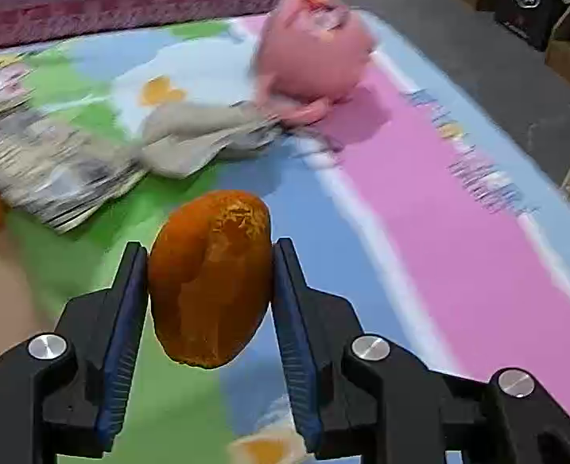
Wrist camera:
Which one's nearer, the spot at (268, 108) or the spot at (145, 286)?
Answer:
the spot at (145, 286)
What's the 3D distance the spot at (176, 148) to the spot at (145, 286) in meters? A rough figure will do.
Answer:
roughly 0.17 m
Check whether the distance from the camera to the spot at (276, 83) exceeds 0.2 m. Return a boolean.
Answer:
true
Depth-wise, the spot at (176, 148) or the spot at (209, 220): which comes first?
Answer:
the spot at (209, 220)
